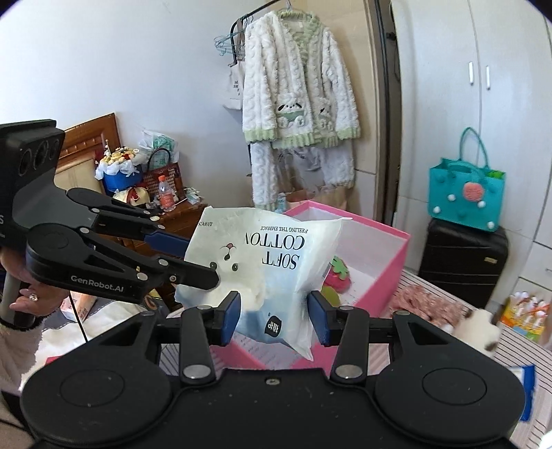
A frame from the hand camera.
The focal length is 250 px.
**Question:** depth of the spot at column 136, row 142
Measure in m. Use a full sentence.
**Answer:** Seen from the camera, the spot at column 136, row 142 lies at a depth of 1.202 m.

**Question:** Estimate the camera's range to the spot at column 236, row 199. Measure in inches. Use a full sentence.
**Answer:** Measured from the camera, the spot at column 236, row 199 is 67.3 in away.

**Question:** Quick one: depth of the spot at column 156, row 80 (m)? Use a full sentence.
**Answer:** The range from the camera to the spot at column 156, row 80 is 1.108 m.

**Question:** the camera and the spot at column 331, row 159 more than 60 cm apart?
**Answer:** Yep

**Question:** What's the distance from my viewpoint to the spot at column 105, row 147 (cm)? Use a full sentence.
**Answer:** The spot at column 105, row 147 lies at roughly 104.8 cm from the camera.

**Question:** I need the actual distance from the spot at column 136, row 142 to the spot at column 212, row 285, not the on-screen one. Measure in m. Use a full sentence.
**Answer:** The spot at column 212, row 285 lies at a distance from the spot at column 136, row 142 of about 1.357 m.

